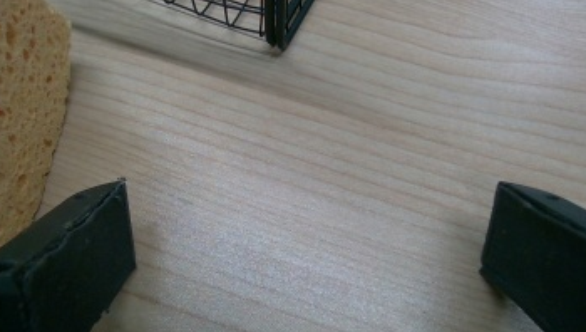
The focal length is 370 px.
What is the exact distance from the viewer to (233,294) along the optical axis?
93 millimetres

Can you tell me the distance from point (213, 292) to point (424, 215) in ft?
0.20

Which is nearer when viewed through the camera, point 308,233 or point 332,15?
point 308,233

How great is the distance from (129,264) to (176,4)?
9.9 cm

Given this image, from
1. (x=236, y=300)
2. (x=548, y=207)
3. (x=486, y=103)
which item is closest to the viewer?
(x=548, y=207)

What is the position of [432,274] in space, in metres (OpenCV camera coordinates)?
(0.037, 0.029, 0.098)

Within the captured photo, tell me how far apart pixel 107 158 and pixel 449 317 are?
10.6cm

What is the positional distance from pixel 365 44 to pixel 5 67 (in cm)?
11.0

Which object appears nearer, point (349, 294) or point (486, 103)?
point (349, 294)

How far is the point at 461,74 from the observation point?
0.421 feet

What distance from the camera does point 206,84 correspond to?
123 mm

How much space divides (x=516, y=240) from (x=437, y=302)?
0.093 feet

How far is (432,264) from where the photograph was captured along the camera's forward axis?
0.325 ft

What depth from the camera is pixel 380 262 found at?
0.10 meters

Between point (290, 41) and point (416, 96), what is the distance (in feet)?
0.16

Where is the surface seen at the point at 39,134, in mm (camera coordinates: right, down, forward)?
(-74, -9, 101)

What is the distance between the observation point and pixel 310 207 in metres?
0.10

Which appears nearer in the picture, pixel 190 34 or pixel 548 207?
pixel 548 207

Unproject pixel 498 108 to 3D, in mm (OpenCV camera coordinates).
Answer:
(67, -19, 122)

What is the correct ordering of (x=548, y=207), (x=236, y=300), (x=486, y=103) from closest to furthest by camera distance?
1. (x=548, y=207)
2. (x=236, y=300)
3. (x=486, y=103)

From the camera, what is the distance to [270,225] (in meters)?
0.10

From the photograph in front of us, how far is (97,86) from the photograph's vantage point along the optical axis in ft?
0.40

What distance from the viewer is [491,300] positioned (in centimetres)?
9.5
